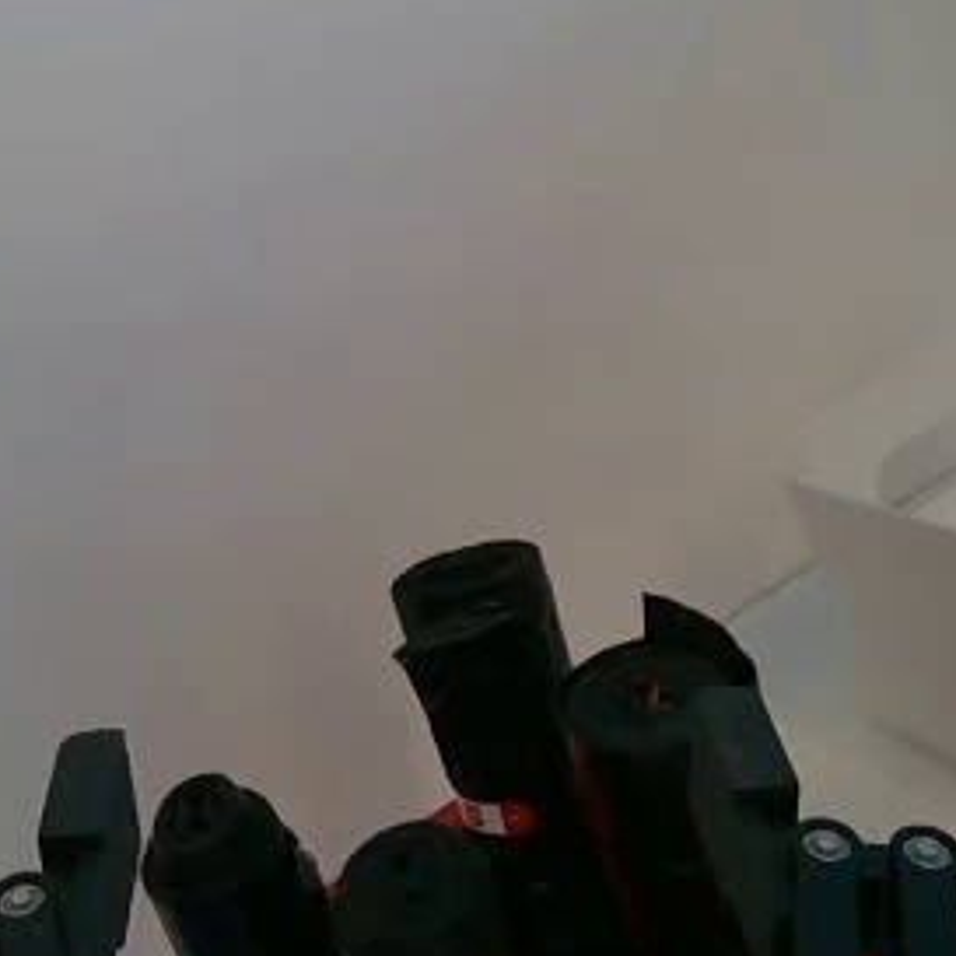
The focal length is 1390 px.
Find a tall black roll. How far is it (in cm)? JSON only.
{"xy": [236, 891], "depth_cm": 32.7}
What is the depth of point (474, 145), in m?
0.547
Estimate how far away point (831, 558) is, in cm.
50.2
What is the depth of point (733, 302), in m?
0.618
